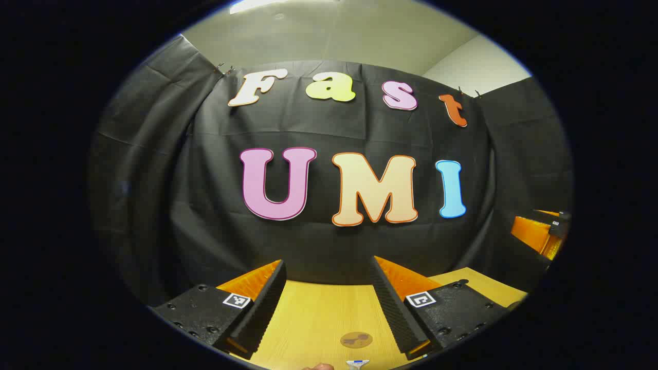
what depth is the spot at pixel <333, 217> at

About 57.2 cm from the camera.

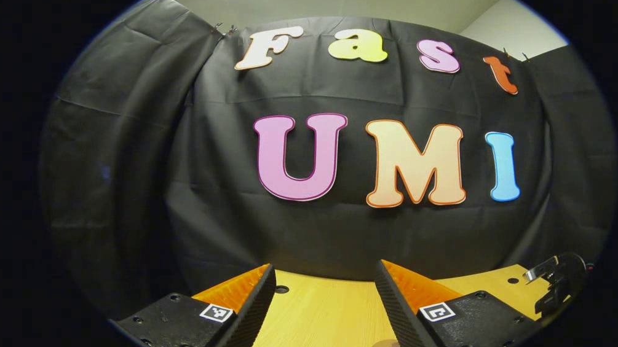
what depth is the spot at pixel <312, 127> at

About 59.9 cm from the camera.

